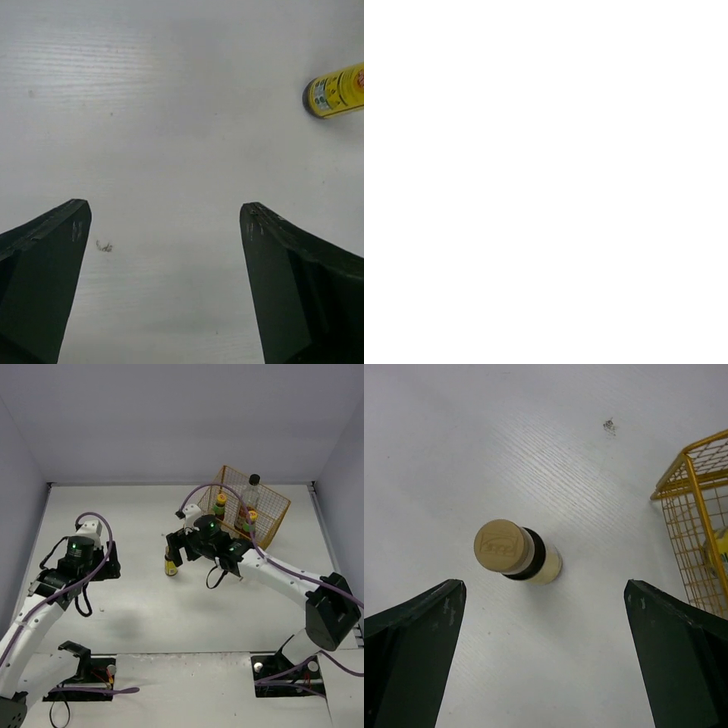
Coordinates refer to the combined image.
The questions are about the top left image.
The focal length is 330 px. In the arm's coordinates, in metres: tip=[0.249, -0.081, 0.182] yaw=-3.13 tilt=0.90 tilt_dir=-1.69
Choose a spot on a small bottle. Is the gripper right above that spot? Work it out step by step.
Small bottle: at (349, 90)
Where the gripper would land: (142, 188)
Offset right in the picture ≈ 0.166 m
Offset up in the picture ≈ 0.084 m
Picture right, in the arm's axes = (cos(yaw), sin(yaw)) = (cos(-3.13), sin(-3.13)) = (-1.000, -0.012)
Picture up, in the arm's axes = (-sin(yaw), cos(yaw)) = (0.012, -1.000)
Move = offset right × picture right + offset up × picture up = 0.166 × (-1.000, -0.012) + 0.084 × (0.012, -1.000) = (-0.165, -0.086) m
New position = tip + move = (0.249, -0.081) + (-0.165, -0.086) = (0.084, -0.167) m
Length of the move = √((-0.165)² + (-0.086)²) = 0.186 m
Lined up (within 0.02 m)? 0.186 ≥ 0.02, so no
